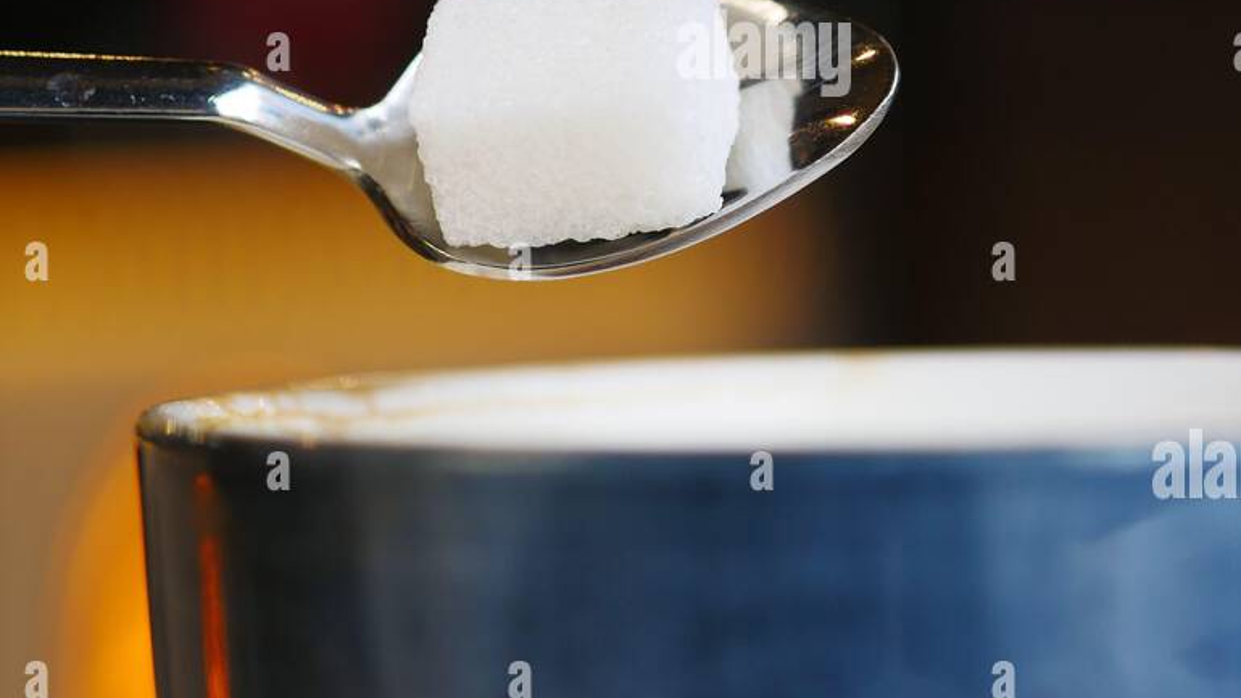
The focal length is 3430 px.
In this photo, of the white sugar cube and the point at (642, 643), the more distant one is the white sugar cube.
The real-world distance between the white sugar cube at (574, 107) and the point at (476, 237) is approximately 1.3 centimetres.
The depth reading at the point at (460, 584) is 17.5 centimetres.
